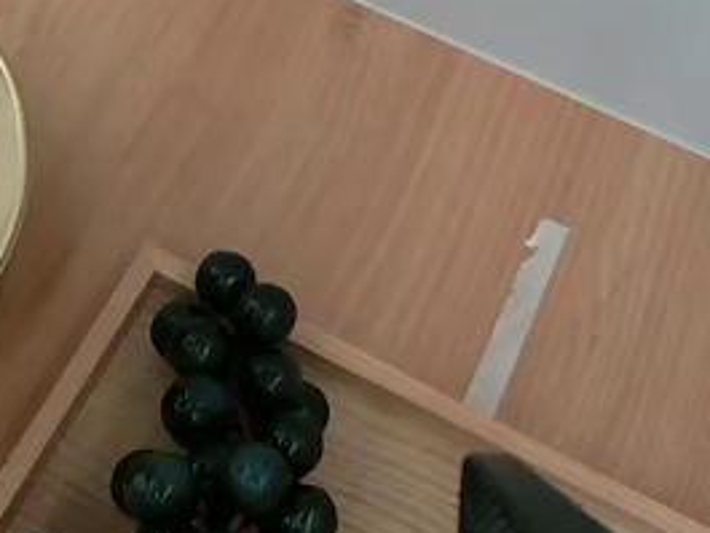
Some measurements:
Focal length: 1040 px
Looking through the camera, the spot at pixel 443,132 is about 0.421 meters away.
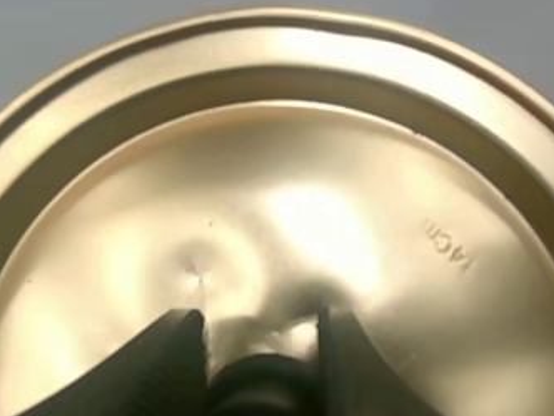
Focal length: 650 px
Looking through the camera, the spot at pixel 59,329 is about 0.148 meters away.
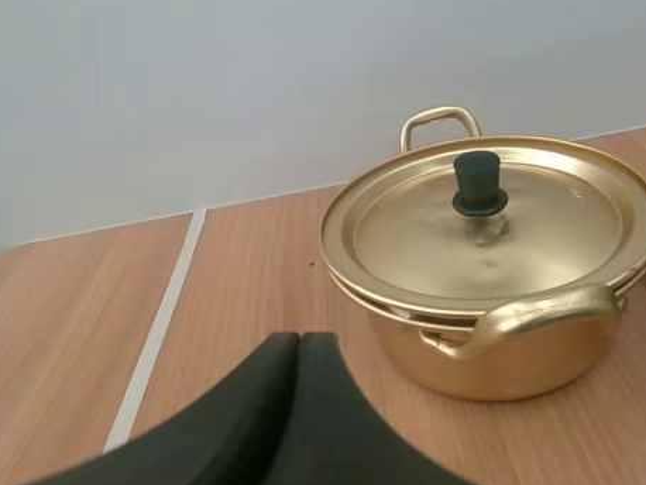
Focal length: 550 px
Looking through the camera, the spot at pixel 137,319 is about 0.393 meters away.
